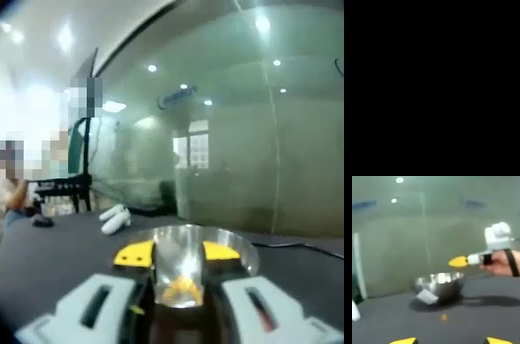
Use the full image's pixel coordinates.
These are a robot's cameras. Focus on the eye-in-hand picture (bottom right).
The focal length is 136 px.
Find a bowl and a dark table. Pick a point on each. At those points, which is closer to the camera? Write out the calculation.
Bowl: at (438, 287), depth ≈ 40.3 cm
Dark table: at (512, 317), depth ≈ 29.9 cm
Depths: 29.9 < 40.3
Closer to the camera: dark table
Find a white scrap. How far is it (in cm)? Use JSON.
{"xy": [426, 298], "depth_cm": 42.4}
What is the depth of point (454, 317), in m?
0.353
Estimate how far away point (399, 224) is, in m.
0.710
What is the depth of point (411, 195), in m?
0.715
